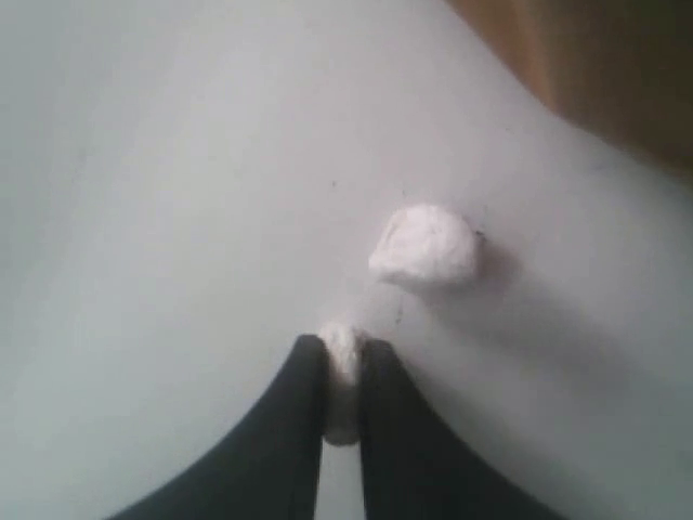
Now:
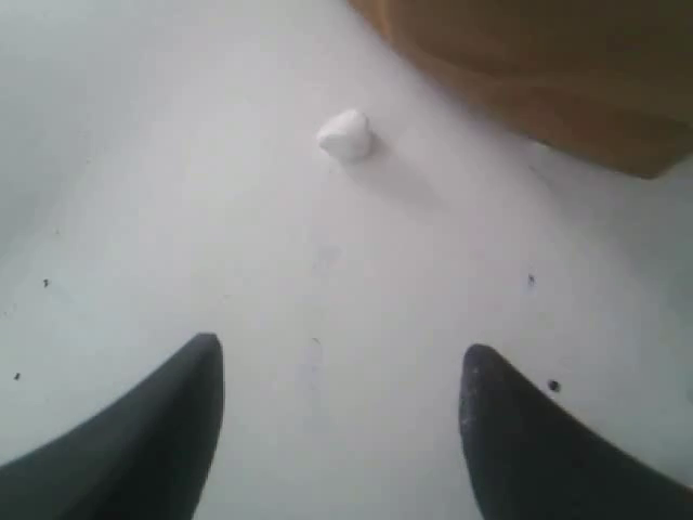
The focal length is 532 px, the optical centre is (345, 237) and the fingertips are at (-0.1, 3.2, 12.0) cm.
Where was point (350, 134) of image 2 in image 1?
[436, 276]
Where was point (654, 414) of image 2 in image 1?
out of view
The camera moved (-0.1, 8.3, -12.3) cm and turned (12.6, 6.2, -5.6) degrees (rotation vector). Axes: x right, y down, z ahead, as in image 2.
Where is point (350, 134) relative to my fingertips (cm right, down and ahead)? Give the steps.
Match in image 1: (436, 276)
Lens distortion: small
With the camera's turn undone = (436, 276) rotated by (-12.6, -6.2, 5.6) degrees = (370, 403)
Disparity in y = 403 − 134 = 269 px
Pixels from centre = 403 − 237 = 166 px
Depth = (focal length × move down − pixels from centre × move ahead) / disparity = (532 × 8.3 − 166 × (-12.3)) / 269 = (4415.6 − (-2041.8)) / 269 = 6457.4 / 269 = 24.0 cm
Right of the camera = (x − centre x) × depth / focal length = (350 − 345) × 24.0 / 532 = 0.2 cm
Down from the camera = (y − centre y) × depth / focal length = (134 − 237) × 24.0 / 532 = -4.6 cm
Offset = (right, down, depth) − fingertips = (0.2, -4.6, 24.0) − (-0.1, 3.2, 12.0) = (0.3, -7.8, 12.0) cm
Would closing now pinch that exact spot? no
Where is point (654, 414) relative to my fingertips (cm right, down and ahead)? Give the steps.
Match in image 1: out of view, so can't triangulate
Depth by eye ≈ 21.4 cm
Right of the camera ≈ 12.3 cm
Down from the camera ≈ 7.0 cm
Offset = (right, down, depth) − fingertips = (12.3, 7.0, 21.4) − (-0.1, 3.2, 12.0) = (12.4, 3.8, 9.4) cm
Would closing now pinch that exact spot? no
